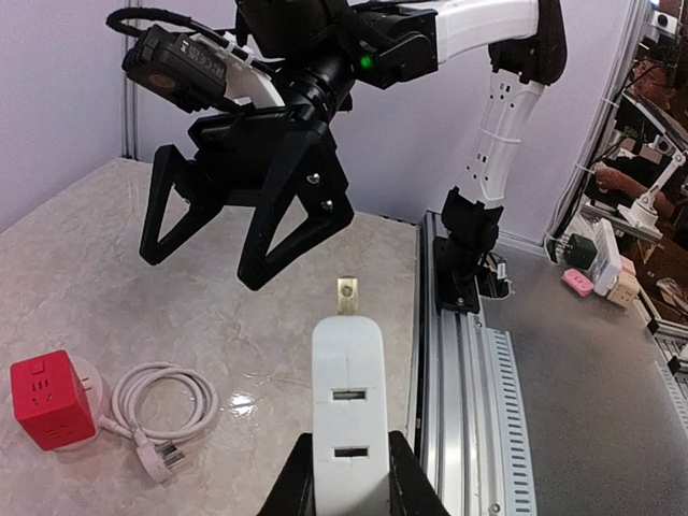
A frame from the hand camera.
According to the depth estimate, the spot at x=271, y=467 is 312 mm from the camera.
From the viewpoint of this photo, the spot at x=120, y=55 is 670 mm away.
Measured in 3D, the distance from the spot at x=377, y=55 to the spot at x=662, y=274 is 3408 mm.
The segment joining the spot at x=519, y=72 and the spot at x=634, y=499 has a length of 562 mm.
